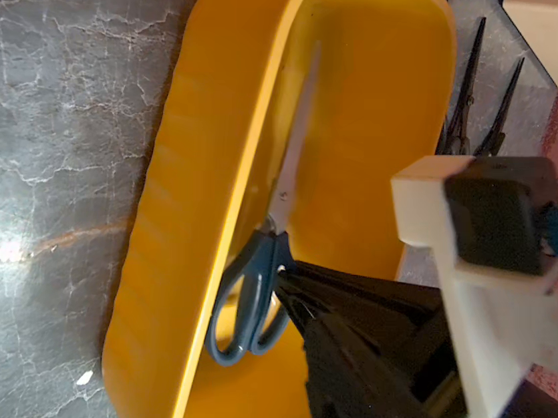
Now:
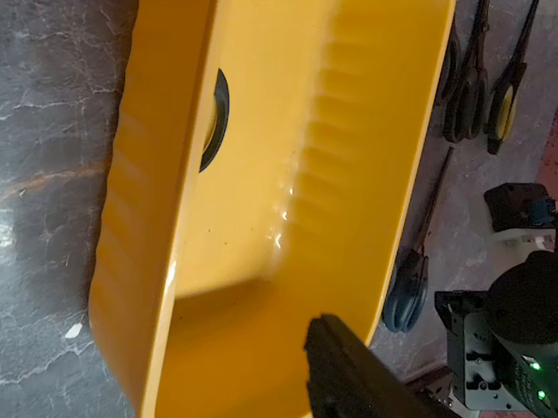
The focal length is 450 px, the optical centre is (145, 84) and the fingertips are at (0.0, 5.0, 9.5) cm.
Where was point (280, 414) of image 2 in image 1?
out of view
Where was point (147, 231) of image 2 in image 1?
[170, 285]
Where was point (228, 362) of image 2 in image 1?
[225, 413]
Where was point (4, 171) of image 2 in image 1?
[40, 228]
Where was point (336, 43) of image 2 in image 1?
[342, 121]
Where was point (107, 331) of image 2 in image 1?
[120, 378]
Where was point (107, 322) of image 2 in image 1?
[120, 369]
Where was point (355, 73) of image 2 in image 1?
[357, 151]
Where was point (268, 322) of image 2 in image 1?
[262, 375]
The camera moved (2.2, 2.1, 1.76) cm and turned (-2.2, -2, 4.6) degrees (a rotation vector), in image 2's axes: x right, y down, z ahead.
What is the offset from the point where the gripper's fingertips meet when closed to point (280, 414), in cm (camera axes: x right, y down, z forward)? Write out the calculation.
Same point in image 1: out of view, so can't triangulate
Depth by eye ≈ 21.4 cm
Right of the camera ≈ 6.4 cm
Down from the camera ≈ 14.8 cm
Offset = (right, down, depth) - fingertips = (6.4, 14.8, 21.4) - (0.0, 5.0, 9.5) = (6.4, 9.8, 11.9) cm
Would closing now pinch that exact spot? no
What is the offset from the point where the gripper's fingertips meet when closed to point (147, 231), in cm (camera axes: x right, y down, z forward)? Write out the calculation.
Same point in image 1: (170, 285)
Lens distortion: small
Corrected for the turn = (170, 285) rotated by (2.2, 2, -4.6) degrees = (200, 262)
Parallax in x = 200 - 147 = 53 px
Pixels from centre = 200 - 145 = 55 px
Depth = (focal length * move right - pixels from centre * move ahead) / parallax = (450 * 2.2 - 55 * 1.76) / 53 = (990 - 96.8) / 53 = 893.2 / 53 = 16.9 cm
Right of the camera ≈ 0.1 cm
Down from the camera ≈ 5.1 cm
Offset = (right, down, depth) - fingertips = (0.1, 5.1, 16.9) - (0.0, 5.0, 9.5) = (0.1, 0.1, 7.4) cm
Would closing now pinch that exact spot? no
